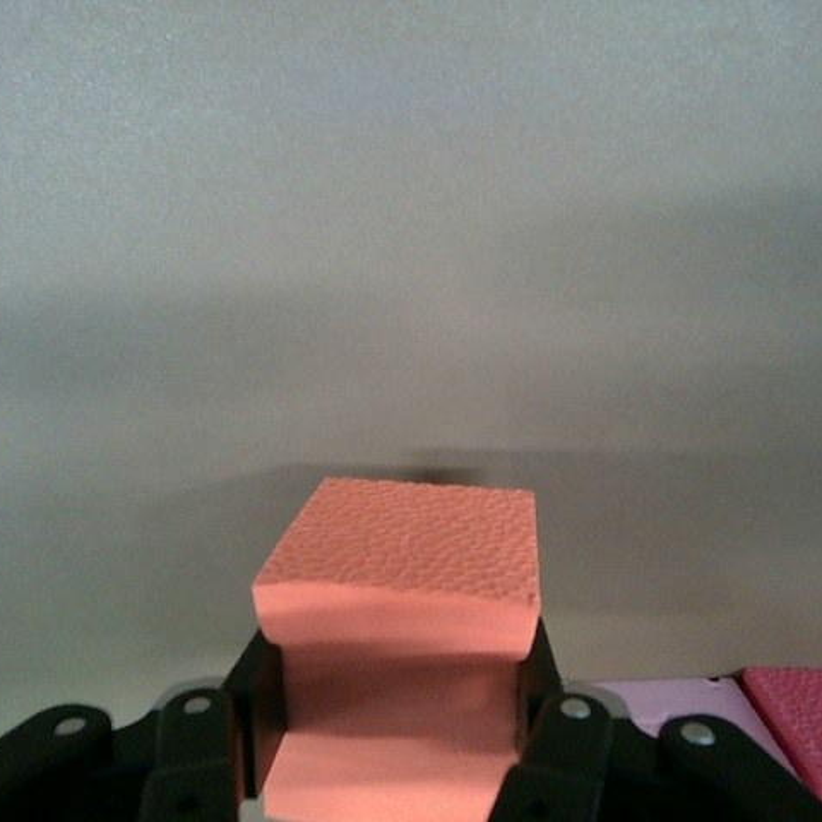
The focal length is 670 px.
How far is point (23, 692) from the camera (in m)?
0.26
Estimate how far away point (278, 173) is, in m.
0.18
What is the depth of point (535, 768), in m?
0.09
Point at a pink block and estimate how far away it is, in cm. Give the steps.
Pixel: (396, 595)
Endpoints: (284, 649), (527, 652)
Apparent size = sqrt((527 - 284)^2 + (652 - 649)^2) = 243 px
True size: about 4.9 cm
Depth = focal length * true size / apparent size = 670 * 4.9 / 243 = 13.5 cm
